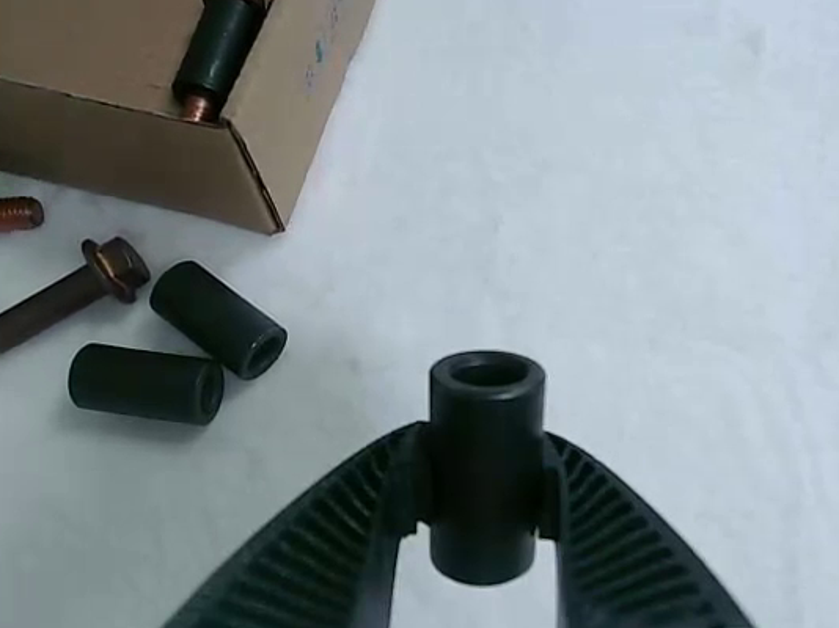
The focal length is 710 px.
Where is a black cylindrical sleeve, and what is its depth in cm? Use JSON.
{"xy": [484, 441], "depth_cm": 11.8}
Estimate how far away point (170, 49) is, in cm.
23.7
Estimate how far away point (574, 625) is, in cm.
8.3
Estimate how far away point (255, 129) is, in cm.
17.8
